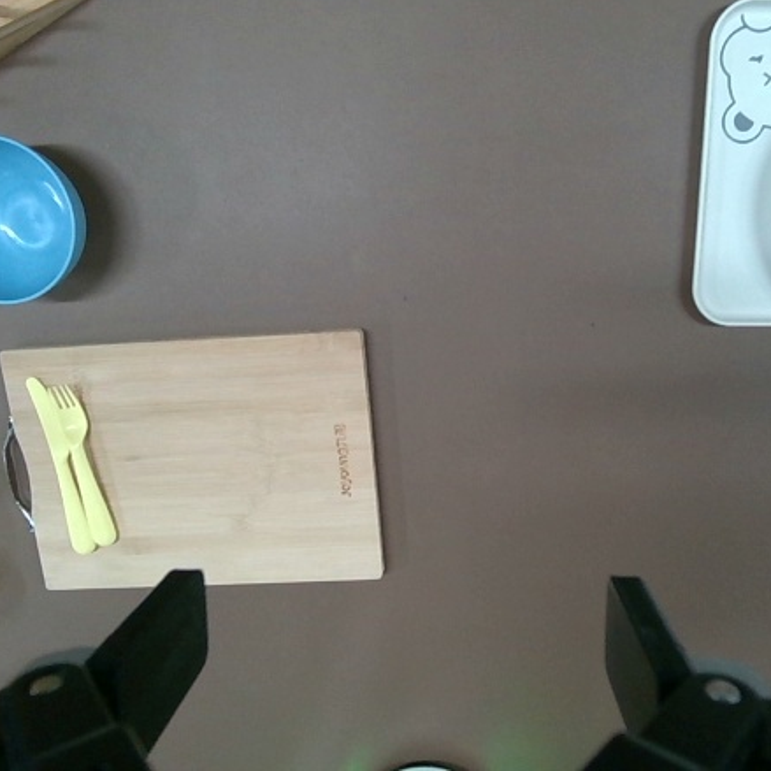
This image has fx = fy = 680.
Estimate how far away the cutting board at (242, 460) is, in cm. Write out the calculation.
True size ≈ 32.4 cm
Edges: (29, 473), (373, 453)
Size in the image = √((373 − 29)² + (473 − 453)²) = 345 px
Distance = focal length × true size / size in the image = 680 × 32.4 / 345 = 63.9 cm
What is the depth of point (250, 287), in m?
0.603
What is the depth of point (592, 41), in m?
0.557
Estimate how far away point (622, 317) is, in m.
0.603
